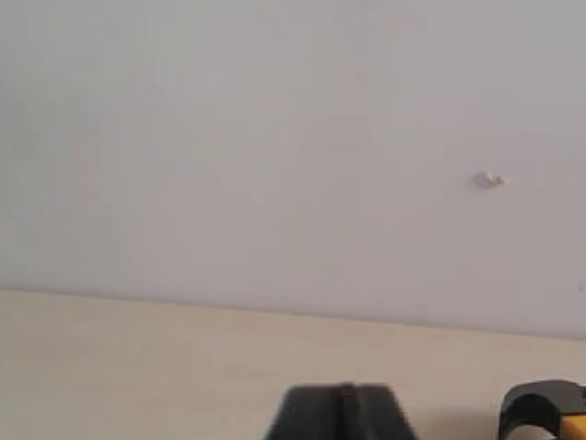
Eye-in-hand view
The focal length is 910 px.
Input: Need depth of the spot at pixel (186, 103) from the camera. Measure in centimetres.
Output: 66 centimetres
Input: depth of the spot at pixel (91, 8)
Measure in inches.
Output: 25 inches
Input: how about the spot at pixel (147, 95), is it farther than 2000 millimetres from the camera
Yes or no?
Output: no
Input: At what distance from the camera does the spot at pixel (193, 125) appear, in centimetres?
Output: 66 centimetres
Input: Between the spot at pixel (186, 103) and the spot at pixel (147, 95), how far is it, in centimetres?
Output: 3 centimetres
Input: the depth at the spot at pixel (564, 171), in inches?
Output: 26 inches
